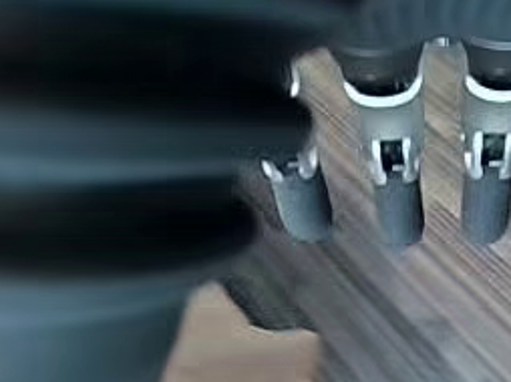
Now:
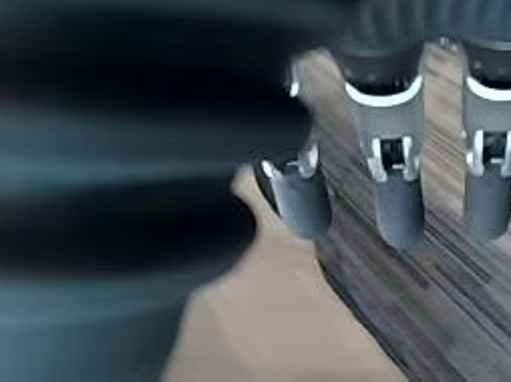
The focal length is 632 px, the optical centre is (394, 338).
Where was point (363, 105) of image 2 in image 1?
on the gripper
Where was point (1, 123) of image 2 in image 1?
on the gripper
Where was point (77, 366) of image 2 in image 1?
on the gripper
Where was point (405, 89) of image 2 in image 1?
on the gripper
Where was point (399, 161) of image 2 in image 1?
on the gripper
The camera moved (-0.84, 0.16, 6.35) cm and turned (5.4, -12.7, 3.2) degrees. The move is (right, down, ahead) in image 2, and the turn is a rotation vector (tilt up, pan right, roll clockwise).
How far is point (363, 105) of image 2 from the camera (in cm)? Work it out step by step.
In image 1: it moves with the camera, so can't triangulate
Depth by eye ≈ 14.3 cm
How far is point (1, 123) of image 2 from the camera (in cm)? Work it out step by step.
In image 1: it moves with the camera, so can't triangulate
Depth by eye ≈ 4.7 cm
